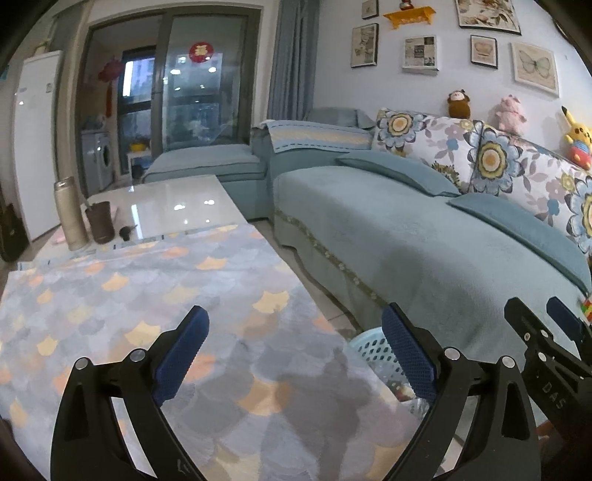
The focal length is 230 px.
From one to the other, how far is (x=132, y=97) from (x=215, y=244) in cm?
357.4

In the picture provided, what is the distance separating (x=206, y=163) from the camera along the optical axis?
1.104 meters

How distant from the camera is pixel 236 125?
2125 millimetres

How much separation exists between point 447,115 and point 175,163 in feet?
5.303

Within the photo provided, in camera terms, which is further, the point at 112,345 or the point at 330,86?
the point at 330,86

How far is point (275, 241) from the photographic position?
4.027ft

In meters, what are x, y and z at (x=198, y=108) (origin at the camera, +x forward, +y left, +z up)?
(1.891, 1.006, 1.409)

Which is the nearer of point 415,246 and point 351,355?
point 351,355

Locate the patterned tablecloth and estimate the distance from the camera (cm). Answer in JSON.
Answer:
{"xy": [148, 303], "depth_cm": 27.8}

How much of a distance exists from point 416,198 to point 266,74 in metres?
2.051

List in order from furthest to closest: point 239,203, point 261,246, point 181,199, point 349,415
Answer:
point 239,203 → point 181,199 → point 261,246 → point 349,415

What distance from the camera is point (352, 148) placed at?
1.186 meters

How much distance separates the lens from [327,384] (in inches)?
8.10

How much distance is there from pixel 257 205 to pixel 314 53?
1.959 meters

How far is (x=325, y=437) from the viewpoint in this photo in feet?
0.501

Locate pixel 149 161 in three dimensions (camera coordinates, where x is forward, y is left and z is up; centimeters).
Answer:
(258.1, 207.6, 118.7)

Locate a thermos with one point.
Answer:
(70, 215)

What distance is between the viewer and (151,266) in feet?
1.159

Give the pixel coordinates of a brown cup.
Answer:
(100, 222)

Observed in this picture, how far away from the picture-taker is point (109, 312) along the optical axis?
245mm
